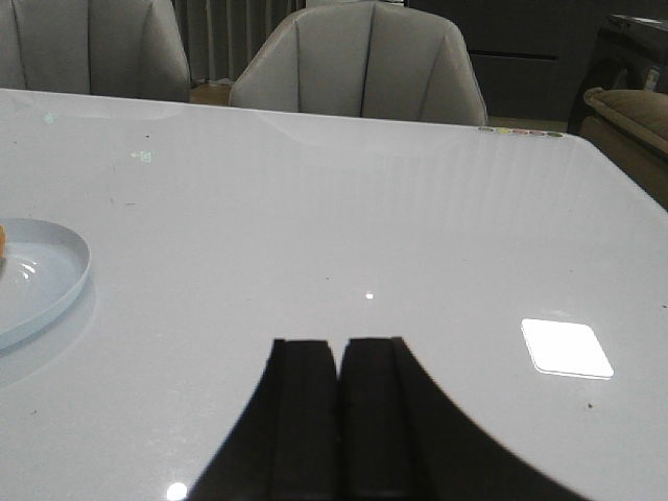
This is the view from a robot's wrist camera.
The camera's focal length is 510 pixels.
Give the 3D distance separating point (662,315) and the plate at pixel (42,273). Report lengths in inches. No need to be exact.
20

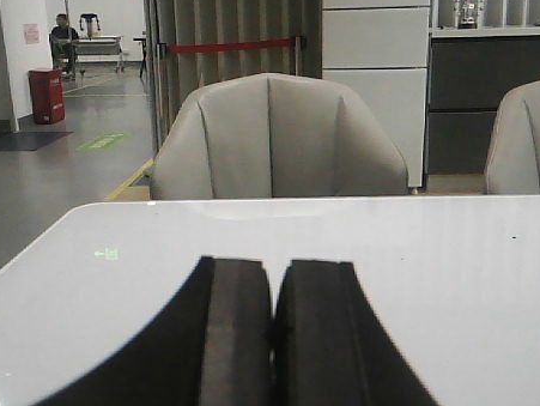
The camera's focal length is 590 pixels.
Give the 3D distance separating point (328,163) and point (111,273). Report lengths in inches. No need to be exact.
24

